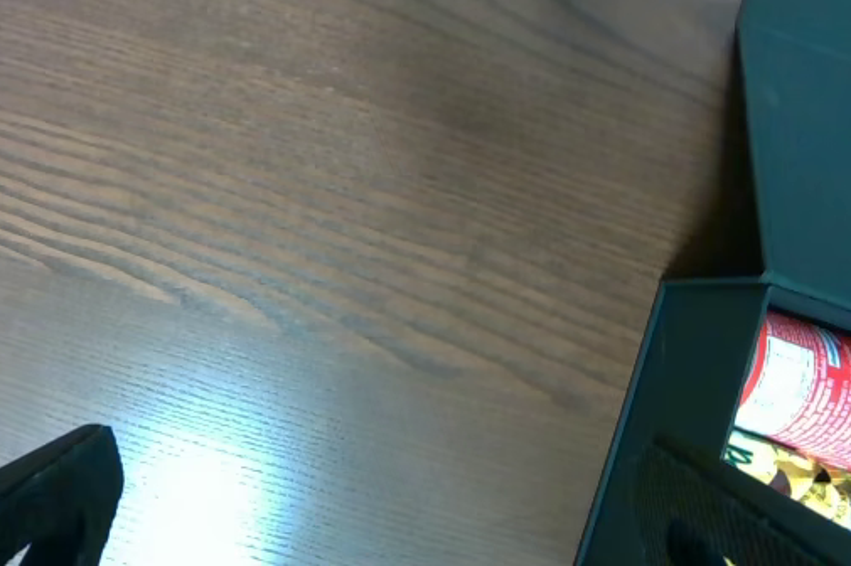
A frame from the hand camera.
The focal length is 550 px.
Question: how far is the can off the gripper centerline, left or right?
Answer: Right by 8.4in

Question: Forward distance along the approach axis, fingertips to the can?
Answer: 5.2in

